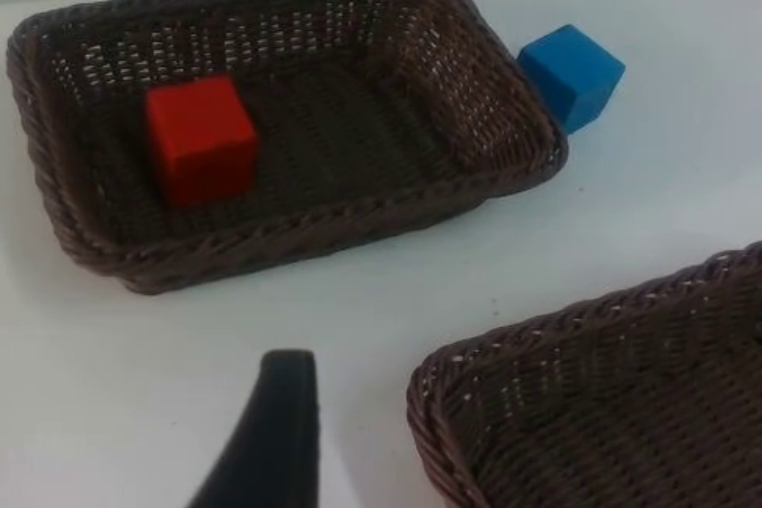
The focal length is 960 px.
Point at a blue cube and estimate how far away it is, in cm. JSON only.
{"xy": [576, 75], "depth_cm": 61.5}
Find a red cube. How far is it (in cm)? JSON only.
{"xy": [204, 141], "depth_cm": 51.7}
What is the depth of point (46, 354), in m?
0.501
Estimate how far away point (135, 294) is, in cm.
53.0
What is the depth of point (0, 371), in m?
0.491
